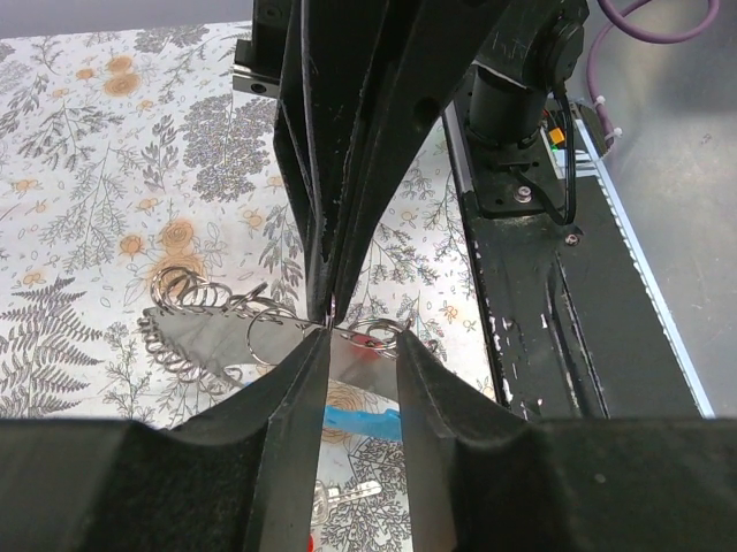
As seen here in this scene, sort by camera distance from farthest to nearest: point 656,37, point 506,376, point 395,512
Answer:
point 656,37 > point 506,376 > point 395,512

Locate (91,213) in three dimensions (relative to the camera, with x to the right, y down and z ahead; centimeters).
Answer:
(-25.0, -6.1, 39.6)

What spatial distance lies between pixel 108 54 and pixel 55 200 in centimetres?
23.0

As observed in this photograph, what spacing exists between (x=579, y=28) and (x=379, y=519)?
339mm

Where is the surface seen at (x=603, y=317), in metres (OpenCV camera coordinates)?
(0.166, 0.026, 0.317)

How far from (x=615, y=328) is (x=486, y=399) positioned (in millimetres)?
268

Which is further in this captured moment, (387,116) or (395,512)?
(395,512)

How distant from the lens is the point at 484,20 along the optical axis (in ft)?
0.353

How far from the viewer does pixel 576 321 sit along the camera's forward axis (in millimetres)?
319

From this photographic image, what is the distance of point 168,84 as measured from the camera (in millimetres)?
489

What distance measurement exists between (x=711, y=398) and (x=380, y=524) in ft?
0.741

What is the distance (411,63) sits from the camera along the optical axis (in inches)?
4.51

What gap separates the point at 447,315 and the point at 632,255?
0.509 feet

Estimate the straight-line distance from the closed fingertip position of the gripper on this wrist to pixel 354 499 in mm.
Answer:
163

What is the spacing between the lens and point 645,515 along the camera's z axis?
0.098 feet

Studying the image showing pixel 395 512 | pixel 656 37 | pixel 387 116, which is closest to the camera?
pixel 387 116

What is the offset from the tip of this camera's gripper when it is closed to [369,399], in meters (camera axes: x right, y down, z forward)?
(0.002, 0.060, 0.149)

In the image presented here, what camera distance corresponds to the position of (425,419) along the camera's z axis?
0.078m

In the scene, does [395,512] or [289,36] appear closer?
[289,36]

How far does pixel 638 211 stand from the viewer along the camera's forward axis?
1.204 feet

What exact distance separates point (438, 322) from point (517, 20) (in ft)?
0.693

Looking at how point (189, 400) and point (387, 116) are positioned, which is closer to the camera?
point (387, 116)

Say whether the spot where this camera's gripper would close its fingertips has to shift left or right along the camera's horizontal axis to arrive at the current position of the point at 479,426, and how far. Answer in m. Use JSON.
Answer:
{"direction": "right", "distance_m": 0.021}

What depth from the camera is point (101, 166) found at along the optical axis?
427mm

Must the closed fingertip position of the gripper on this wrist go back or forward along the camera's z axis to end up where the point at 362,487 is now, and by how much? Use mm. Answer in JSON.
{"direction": "forward", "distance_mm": 121}

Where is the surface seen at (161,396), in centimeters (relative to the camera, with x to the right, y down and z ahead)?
(-14.4, 7.9, 30.6)

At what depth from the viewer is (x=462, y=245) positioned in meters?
0.360
